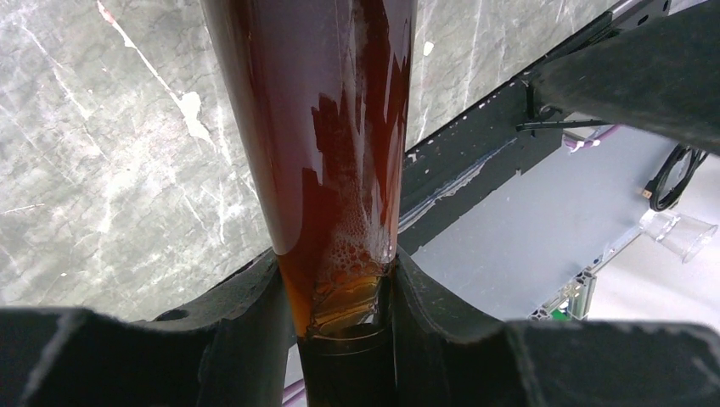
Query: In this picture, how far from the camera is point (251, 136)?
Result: 10 centimetres
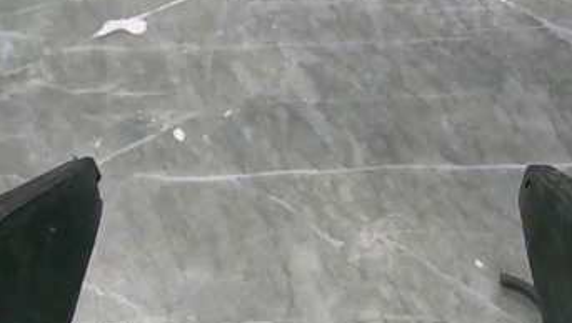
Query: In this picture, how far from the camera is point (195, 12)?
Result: 43 centimetres
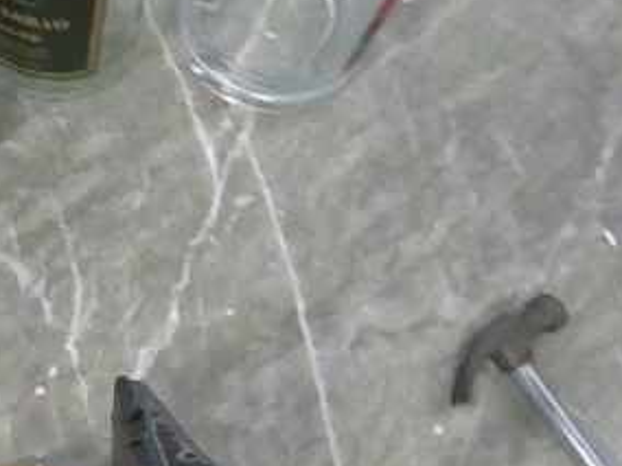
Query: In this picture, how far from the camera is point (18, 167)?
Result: 44 centimetres
